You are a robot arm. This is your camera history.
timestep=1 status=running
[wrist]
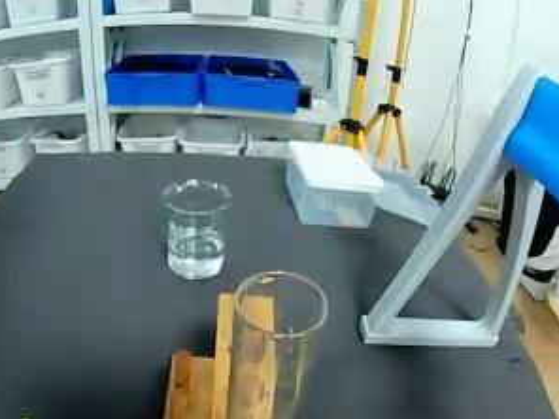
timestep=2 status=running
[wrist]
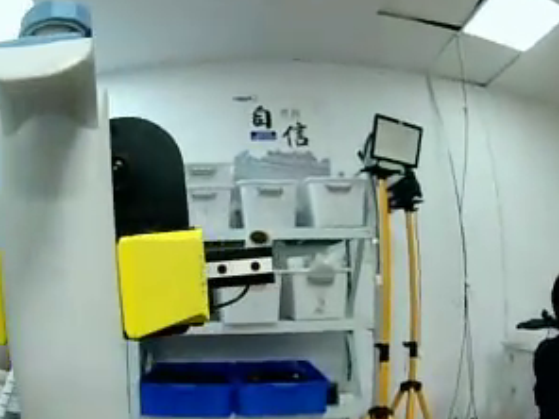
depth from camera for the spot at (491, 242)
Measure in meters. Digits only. 2.57
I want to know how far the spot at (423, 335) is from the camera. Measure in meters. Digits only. 2.34
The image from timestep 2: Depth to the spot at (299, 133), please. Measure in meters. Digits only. 2.52
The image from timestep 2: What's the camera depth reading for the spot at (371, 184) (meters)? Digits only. 1.90
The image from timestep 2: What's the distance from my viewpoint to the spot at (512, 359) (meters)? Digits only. 2.16
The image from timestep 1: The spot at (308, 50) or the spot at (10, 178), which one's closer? spot at (10, 178)
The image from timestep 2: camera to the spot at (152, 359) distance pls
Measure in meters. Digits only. 2.05
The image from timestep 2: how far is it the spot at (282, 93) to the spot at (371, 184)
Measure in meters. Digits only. 1.01
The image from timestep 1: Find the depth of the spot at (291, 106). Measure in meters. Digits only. 1.75
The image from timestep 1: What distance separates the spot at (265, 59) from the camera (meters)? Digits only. 2.18
